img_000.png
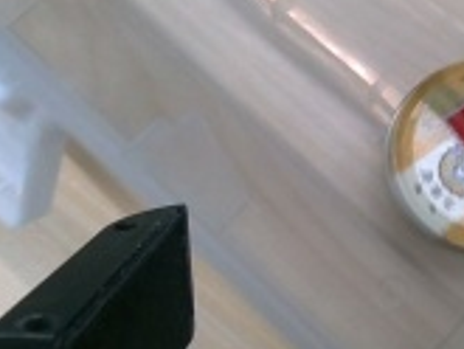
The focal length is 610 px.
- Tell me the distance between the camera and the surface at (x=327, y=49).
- roughly 25.2 centimeters
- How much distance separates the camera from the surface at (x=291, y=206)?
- roughly 23.7 centimeters
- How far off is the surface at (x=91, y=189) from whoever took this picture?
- roughly 25.1 centimeters
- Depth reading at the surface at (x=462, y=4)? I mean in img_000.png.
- roughly 24.8 centimeters
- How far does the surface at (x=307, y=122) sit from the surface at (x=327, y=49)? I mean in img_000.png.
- roughly 3.3 centimeters
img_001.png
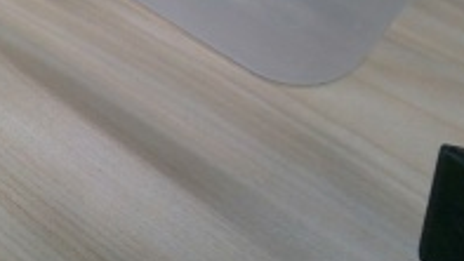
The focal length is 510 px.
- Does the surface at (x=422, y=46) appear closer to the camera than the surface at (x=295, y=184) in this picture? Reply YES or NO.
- NO
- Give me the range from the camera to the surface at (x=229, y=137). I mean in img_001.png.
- roughly 16.3 centimeters
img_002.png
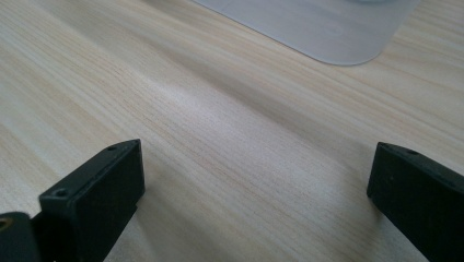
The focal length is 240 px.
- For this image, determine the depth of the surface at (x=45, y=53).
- roughly 13.2 centimeters
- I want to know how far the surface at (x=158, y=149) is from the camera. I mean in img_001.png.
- roughly 15.7 centimeters
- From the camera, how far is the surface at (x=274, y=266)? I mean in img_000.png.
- roughly 23.2 centimeters
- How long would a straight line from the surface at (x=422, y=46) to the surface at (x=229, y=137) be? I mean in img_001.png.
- roughly 7.7 centimeters
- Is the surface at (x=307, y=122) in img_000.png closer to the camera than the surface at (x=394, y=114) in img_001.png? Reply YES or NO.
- NO
